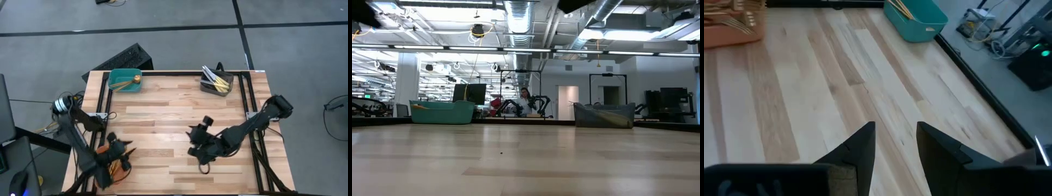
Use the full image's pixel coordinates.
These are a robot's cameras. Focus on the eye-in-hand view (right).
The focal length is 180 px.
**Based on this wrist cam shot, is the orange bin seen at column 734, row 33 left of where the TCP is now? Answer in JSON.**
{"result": true}

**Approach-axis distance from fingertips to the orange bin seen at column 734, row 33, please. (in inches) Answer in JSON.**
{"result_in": 10.3}

